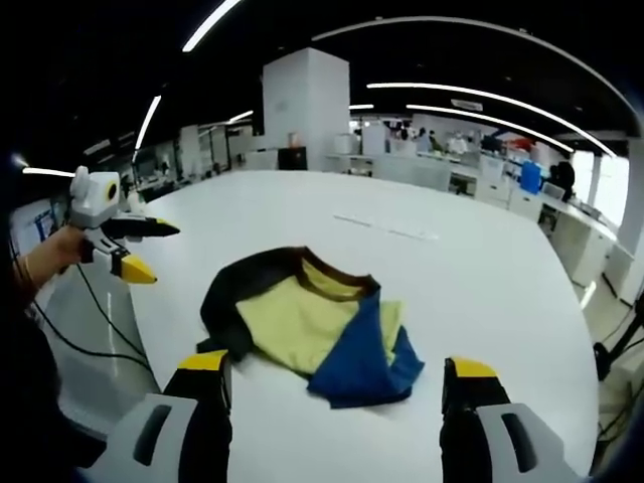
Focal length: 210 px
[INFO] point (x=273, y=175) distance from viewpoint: 51.8 in
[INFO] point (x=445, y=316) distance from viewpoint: 11.0 in
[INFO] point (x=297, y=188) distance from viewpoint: 36.6 in
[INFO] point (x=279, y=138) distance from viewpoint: 112.0 in
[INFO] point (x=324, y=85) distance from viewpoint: 93.8 in
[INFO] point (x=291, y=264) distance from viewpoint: 13.1 in
